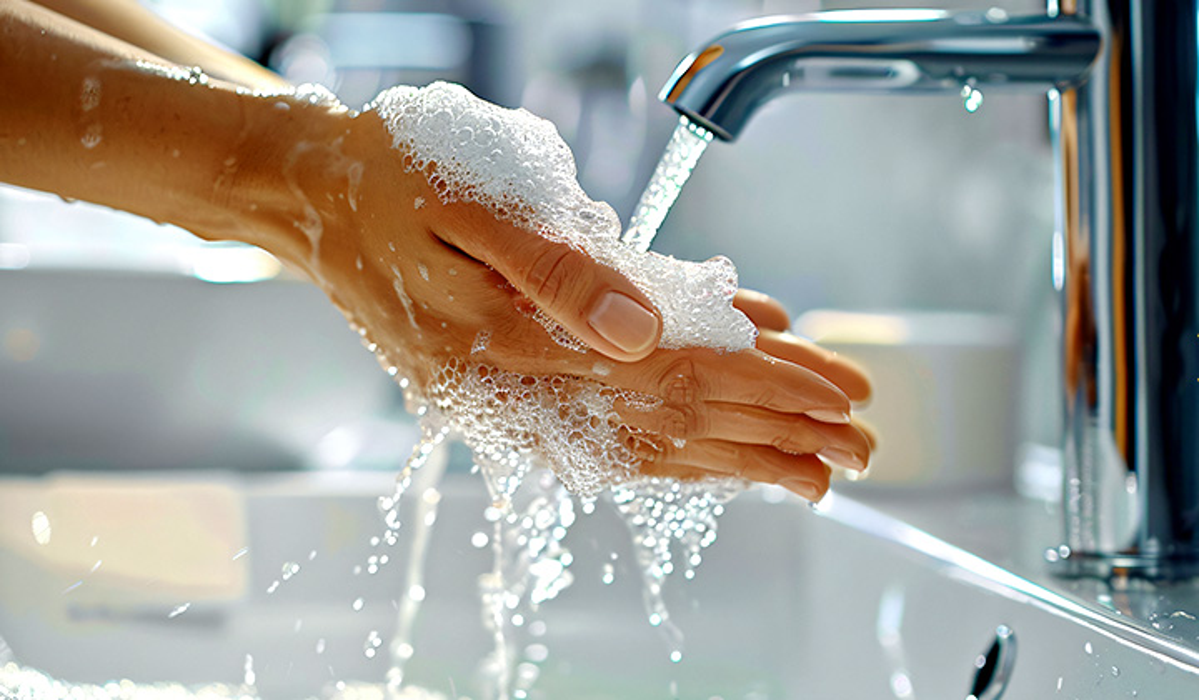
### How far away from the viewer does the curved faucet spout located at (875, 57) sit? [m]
It's roughly 0.451m from the lens.

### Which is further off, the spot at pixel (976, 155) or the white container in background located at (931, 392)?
Probably the spot at pixel (976, 155).

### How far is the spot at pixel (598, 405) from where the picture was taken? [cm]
44.2cm, roughly.

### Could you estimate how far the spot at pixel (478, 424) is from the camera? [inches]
Close to 18.0in.

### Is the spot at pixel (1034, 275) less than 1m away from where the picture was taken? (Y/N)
Y

